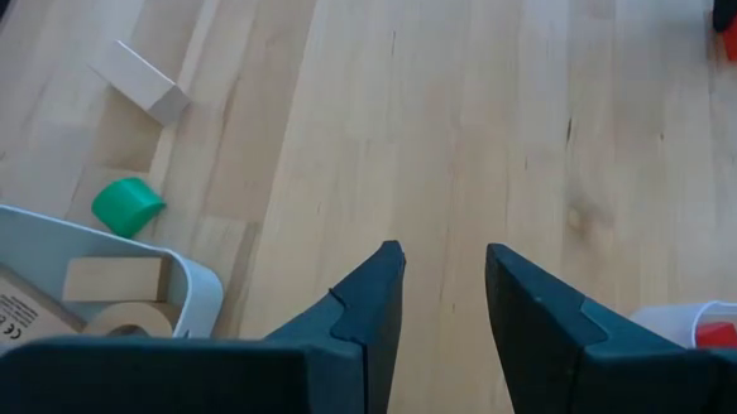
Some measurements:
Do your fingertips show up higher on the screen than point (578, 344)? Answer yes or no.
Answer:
Yes.
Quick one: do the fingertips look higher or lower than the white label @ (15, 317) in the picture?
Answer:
The fingertips are higher in the picture.
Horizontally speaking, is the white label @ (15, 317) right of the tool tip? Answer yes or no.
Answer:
no
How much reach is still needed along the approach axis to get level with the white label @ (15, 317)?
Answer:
0.118 m in the pointing direction.
